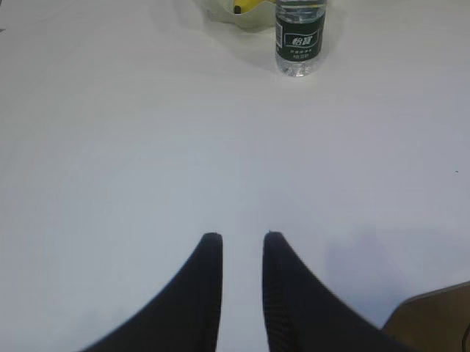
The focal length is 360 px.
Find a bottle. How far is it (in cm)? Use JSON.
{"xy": [299, 17], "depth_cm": 40.6}
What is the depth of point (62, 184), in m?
0.408
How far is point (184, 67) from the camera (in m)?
0.511
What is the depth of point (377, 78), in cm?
46.4
